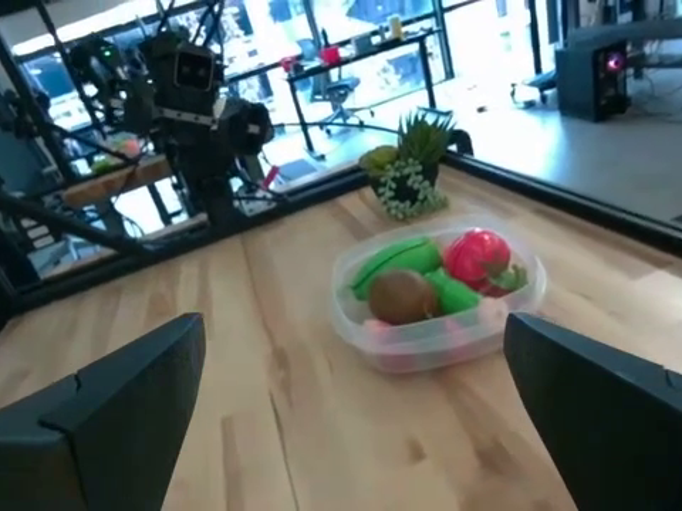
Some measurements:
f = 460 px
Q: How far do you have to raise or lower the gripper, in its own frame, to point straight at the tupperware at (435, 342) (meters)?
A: The up/down offset of the tupperware at (435, 342) from the tool axis, in the gripper's own frame, is 0.116 m down.
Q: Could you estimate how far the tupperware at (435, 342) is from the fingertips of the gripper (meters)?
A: 0.230 m.
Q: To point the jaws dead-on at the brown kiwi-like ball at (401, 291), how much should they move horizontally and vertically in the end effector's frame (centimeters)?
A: In the gripper frame, pointing the fingers straight at the brown kiwi-like ball at (401, 291) calls for a shift of 5.1 cm to the right and 10.3 cm down.
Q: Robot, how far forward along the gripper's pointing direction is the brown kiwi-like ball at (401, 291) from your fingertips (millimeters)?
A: Roughly 245 mm ahead of the tips.
